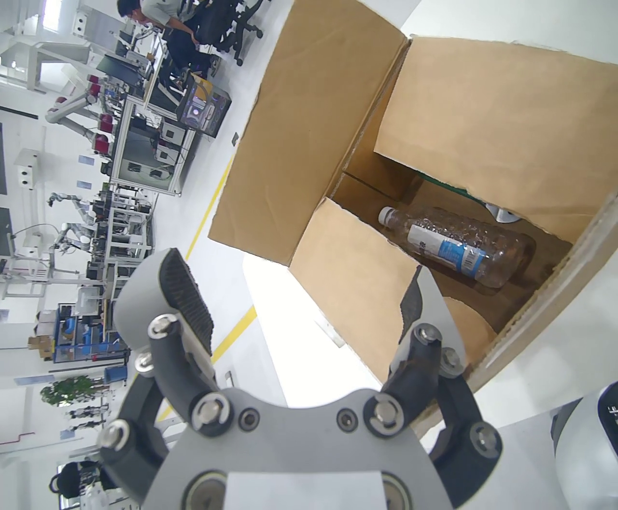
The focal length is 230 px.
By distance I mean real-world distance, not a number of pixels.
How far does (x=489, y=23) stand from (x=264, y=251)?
47.8 centimetres

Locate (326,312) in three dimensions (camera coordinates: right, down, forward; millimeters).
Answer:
(31, 70, 287)

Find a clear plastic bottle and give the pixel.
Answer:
[454, 246]

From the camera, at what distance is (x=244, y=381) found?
1.720 m

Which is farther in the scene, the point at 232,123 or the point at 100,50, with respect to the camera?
the point at 100,50

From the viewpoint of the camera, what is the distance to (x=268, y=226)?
0.320 m

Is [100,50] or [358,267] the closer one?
[358,267]

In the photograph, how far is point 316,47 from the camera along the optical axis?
0.758 feet

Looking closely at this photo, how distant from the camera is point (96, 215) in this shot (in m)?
4.394

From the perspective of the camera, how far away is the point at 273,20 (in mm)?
1982

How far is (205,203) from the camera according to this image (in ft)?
8.634

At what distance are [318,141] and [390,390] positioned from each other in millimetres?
281

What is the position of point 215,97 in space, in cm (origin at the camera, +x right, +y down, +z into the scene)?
(-90.8, -167.3, 236.2)

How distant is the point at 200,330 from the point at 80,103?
391.1cm

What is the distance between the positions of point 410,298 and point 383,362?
14.8 cm

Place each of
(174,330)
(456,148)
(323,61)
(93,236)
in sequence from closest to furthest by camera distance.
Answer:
(174,330) → (456,148) → (323,61) → (93,236)

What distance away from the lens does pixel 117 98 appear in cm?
260.0

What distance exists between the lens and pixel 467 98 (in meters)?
0.195
